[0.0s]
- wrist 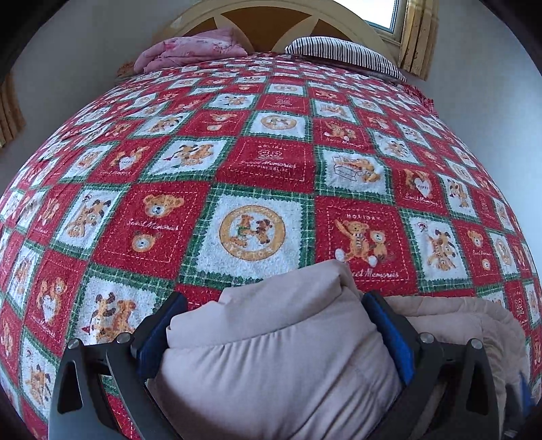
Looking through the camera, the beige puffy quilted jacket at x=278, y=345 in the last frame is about 6.5cm away.
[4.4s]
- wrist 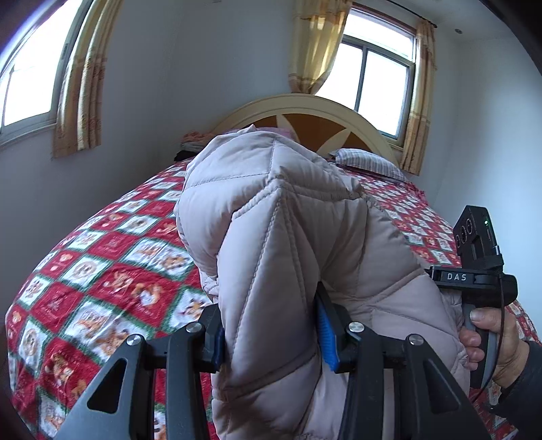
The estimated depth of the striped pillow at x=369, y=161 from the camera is 136.1cm.
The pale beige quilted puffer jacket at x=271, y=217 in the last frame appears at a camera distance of 8.8cm.
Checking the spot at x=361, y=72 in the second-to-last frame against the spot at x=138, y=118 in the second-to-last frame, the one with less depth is the spot at x=138, y=118 in the second-to-last frame.
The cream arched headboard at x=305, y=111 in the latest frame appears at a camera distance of 151.2cm.
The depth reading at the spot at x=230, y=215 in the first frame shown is 16.1cm.
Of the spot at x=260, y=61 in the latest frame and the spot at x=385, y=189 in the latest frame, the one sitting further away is the spot at x=260, y=61 in the latest frame.
